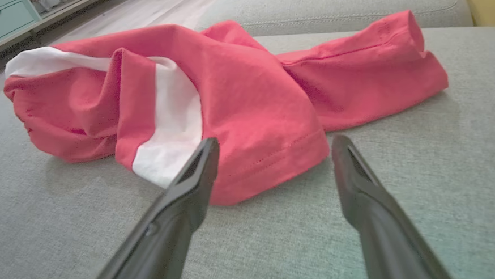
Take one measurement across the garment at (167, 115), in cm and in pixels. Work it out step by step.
True size ≈ 29.9 cm
Edges: (25, 124), (419, 101)
Size in the image = √((419 - 25)² + (124 - 101)²) = 395 px
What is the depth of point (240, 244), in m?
0.153
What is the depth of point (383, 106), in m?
0.196
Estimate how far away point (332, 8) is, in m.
0.506
